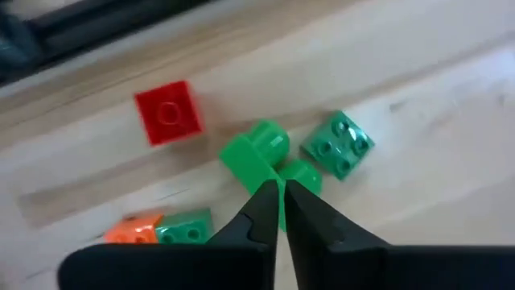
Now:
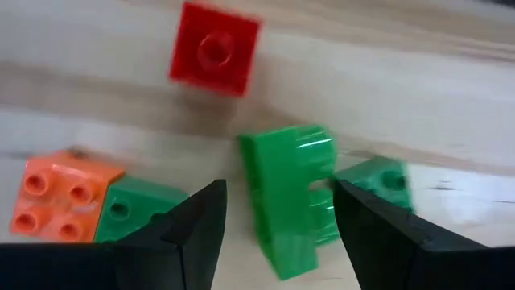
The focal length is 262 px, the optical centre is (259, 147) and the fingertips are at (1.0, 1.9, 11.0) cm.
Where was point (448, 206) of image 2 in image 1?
[408, 117]
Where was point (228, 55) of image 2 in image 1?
[177, 111]
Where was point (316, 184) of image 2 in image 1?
[285, 160]
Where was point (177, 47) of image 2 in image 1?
[146, 125]
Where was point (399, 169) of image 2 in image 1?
[341, 117]
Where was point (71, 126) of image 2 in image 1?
[117, 204]
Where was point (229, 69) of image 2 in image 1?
[184, 119]
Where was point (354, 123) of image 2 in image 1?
[297, 99]
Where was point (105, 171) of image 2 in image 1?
[149, 220]
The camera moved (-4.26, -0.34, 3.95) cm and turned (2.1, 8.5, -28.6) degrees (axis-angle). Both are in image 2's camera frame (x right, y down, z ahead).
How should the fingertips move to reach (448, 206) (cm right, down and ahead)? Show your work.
Match in image 1: (408, 117)
Lens distortion: small
Corrected for the turn = (408, 117) rotated by (-2.1, -8.5, 28.6) degrees = (356, 189)
Disparity in x = 356 - 448 = -92 px
Pixels from centre = 356 - 259 = 97 px
Depth = (focal length · move right - pixels from centre · move ahead) / disparity = (262 · (-4.26) - 97 · 3.95) / (-92) = (-1116.12 - 383.15) / (-92) = -1499.27 / (-92) = 16.3 cm
Right of the camera ≈ 12.0 cm
Down from the camera ≈ 3.7 cm
Offset = (right, down, depth) - fingertips = (12.0, 3.7, 16.3) - (1.0, 1.9, 11.0) = (11.0, 1.8, 5.3) cm
Between the fingers? no
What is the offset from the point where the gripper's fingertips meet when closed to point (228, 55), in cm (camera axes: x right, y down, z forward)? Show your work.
Match in image 1: (177, 111)
Lens distortion: small
Corrected for the turn = (177, 111) rotated by (-2.1, -8.5, 28.6) degrees = (161, 73)
Disparity in x = 161 - 228 = -67 px
Pixels from centre = 161 - 259 = -98 px
Depth = (focal length · move right - pixels from centre · move ahead) / disparity = (262 · (-4.26) - (-98) · 3.95) / (-67) = (-1116.12 - (-387.1)) / (-67) = -729.02 / (-67) = 10.9 cm
Right of the camera = (x - centre x) · depth / focal length = (228 - 259) · 10.9 / 262 = -1.3 cm
Down from the camera = (y - centre y) · depth / focal length = (55 - 147) · 10.9 / 262 = -3.8 cm
Offset = (right, down, depth) - fingertips = (-1.3, -3.8, 10.9) - (1.0, 1.9, 11.0) = (-2.3, -5.7, -0.1) cm
Between the fingers? no
